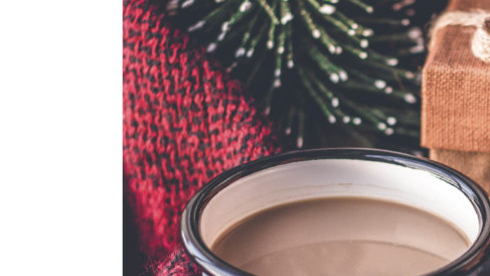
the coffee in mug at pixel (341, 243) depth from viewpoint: 0.395 metres
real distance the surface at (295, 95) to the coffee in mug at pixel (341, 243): 0.084 metres
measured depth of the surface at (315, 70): 0.463 metres
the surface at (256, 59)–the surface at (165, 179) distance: 0.051 metres
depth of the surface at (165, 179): 0.459 metres
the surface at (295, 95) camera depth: 0.463 metres
